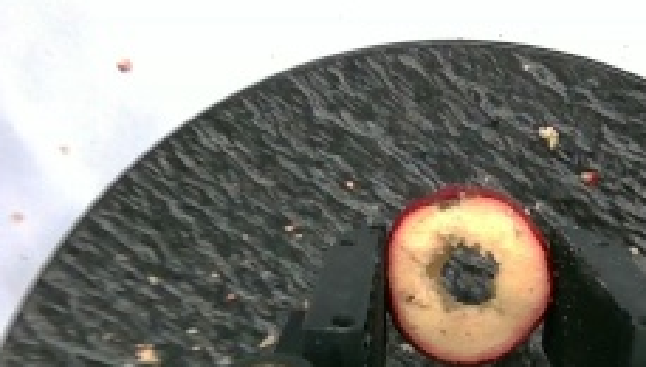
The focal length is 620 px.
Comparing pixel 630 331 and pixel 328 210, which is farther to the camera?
pixel 328 210

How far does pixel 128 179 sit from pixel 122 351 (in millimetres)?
43

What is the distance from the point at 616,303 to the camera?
68 mm

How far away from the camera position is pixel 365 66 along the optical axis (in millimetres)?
158

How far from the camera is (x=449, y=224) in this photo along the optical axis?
0.08 metres

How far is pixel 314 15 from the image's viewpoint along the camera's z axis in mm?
196

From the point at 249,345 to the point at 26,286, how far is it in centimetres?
7.5

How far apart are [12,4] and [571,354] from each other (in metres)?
0.22

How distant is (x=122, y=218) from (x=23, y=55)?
89 mm

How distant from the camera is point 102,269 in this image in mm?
160

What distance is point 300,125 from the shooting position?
0.16 m

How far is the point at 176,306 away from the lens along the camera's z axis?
0.16 meters

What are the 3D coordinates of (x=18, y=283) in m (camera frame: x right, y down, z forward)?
(-0.086, 0.029, 0.188)

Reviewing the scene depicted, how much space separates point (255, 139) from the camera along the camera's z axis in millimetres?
162

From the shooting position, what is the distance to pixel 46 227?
0.19 metres

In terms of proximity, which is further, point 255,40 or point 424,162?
point 255,40

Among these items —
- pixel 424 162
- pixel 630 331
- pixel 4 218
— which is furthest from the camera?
pixel 4 218

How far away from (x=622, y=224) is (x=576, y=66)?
0.04m

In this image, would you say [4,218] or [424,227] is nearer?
[424,227]

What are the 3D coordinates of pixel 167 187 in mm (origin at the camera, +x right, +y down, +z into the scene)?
(-38, 1, 163)

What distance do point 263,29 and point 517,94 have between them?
0.285ft

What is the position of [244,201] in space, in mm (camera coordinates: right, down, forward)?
(-19, 5, 160)

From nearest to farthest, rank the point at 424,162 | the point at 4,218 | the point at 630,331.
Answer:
the point at 630,331
the point at 424,162
the point at 4,218
